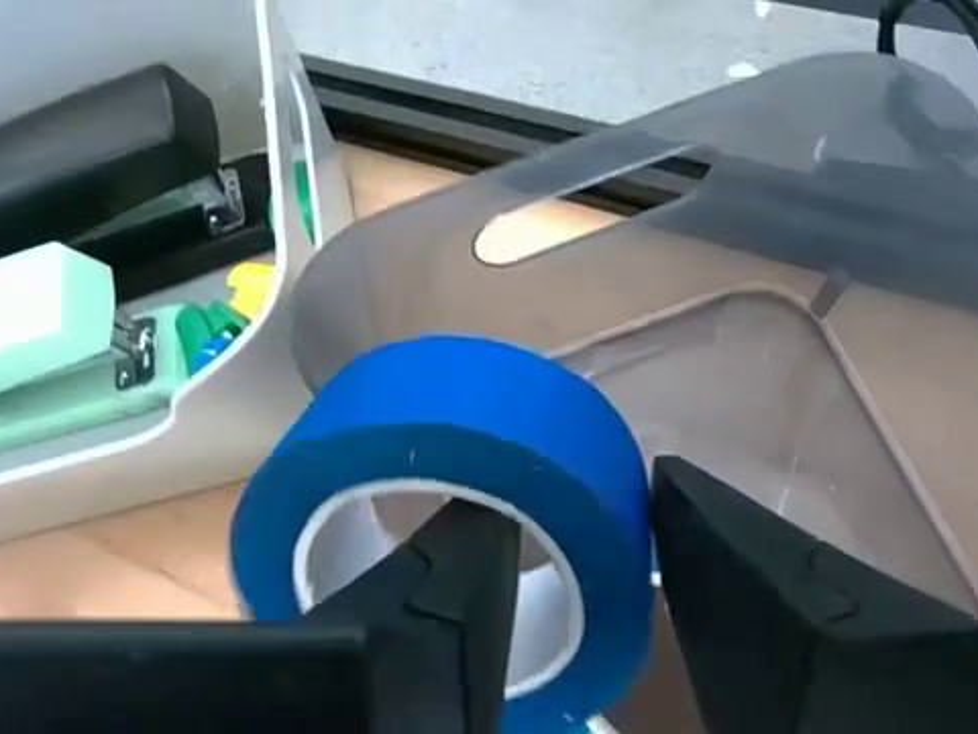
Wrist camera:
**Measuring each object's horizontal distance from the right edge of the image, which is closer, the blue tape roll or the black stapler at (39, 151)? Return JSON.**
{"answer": "the blue tape roll"}

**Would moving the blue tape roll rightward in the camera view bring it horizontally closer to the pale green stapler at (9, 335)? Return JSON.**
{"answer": "no"}

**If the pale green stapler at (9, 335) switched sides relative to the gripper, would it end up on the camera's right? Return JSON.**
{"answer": "yes"}

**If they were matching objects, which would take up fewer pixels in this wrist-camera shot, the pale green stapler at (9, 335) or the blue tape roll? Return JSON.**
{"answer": "the pale green stapler"}

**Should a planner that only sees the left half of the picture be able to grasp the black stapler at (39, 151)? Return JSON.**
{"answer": "yes"}

